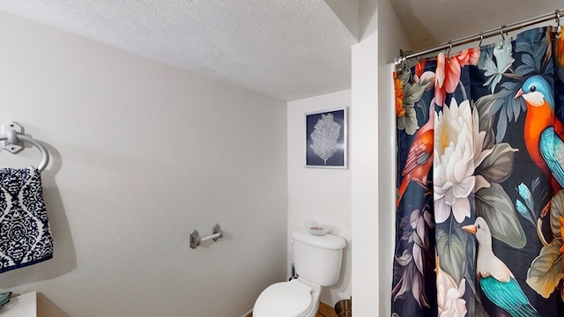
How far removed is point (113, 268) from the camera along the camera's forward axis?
1129mm

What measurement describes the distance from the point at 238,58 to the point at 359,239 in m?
1.18

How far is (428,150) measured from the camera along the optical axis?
0.92 m

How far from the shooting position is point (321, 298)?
6.55 ft

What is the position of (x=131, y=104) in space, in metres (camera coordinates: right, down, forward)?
(-0.85, -0.31, 1.19)

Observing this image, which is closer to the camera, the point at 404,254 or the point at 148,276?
the point at 404,254

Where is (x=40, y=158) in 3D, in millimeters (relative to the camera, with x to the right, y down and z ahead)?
(-1071, -2, 942)

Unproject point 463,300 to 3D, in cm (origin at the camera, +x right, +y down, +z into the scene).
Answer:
(70, 55, 81)

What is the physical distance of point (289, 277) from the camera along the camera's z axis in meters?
2.12

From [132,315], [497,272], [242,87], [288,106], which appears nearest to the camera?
[497,272]

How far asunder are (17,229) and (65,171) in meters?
0.27

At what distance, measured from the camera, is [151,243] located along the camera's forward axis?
1271mm

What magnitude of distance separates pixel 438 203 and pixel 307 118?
136 cm

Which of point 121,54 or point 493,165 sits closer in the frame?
point 493,165

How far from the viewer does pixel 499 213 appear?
79 centimetres

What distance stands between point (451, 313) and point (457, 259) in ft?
0.71

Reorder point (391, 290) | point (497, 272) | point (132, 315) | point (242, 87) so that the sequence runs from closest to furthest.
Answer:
1. point (497, 272)
2. point (391, 290)
3. point (132, 315)
4. point (242, 87)

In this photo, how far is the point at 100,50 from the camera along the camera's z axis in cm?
109

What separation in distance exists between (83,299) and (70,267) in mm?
183

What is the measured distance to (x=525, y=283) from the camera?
2.42 feet

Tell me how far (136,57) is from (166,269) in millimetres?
1293

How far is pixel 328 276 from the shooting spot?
1.67 metres

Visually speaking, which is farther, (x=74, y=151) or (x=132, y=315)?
(x=132, y=315)
